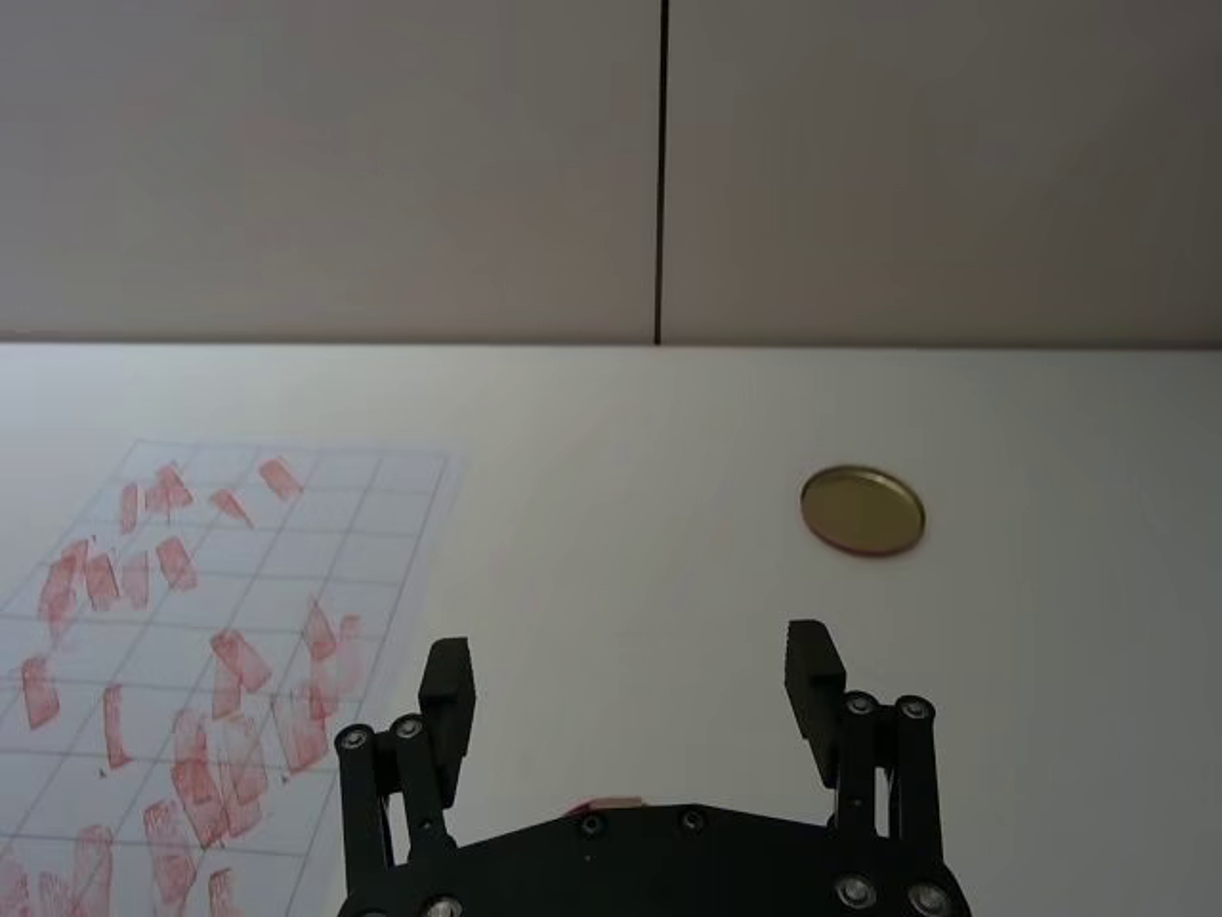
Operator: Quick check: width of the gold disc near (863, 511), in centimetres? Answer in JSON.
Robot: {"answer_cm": 6.6}
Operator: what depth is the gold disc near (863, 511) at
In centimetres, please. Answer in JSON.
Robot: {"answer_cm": 40.1}
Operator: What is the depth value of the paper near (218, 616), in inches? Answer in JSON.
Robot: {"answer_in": 14.3}
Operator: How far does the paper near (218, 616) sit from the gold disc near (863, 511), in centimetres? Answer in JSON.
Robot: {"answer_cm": 33.1}
